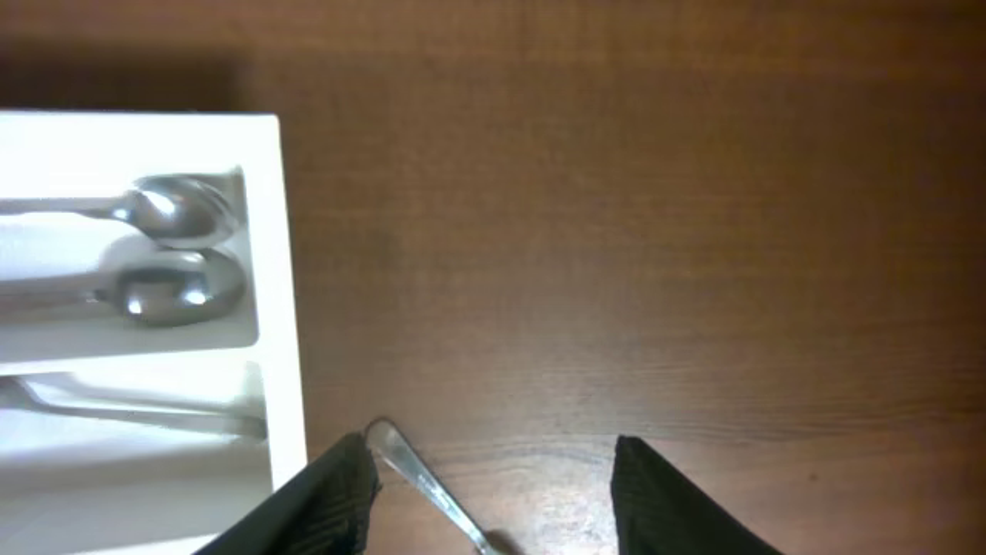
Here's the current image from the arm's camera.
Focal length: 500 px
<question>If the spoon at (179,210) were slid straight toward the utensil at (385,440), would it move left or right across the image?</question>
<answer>Right</answer>
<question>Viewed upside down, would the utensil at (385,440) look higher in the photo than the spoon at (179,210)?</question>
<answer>Yes</answer>
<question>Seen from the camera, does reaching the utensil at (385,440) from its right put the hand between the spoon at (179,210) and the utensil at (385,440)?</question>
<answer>No</answer>
